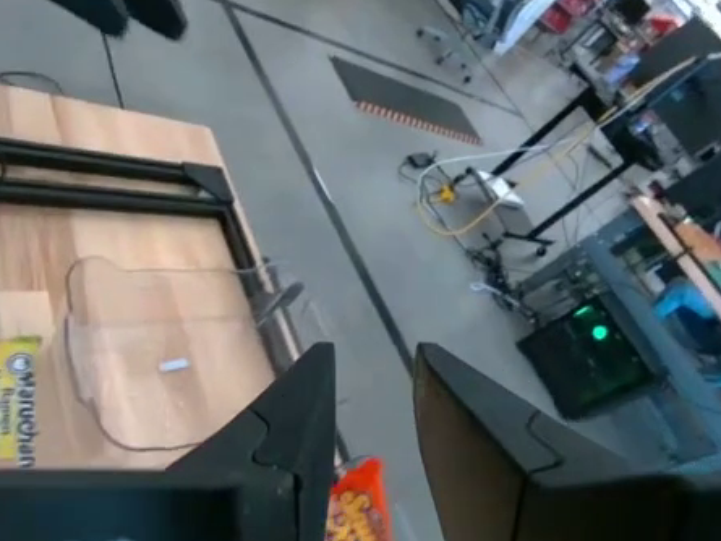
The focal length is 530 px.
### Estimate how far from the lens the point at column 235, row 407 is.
Close to 54.9 centimeters.

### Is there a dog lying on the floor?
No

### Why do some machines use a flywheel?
A flywheel stores rotational energy and helps keep the machine's speed steady.

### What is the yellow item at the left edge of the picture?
A Maruchan ramen packet

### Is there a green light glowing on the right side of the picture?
Yes

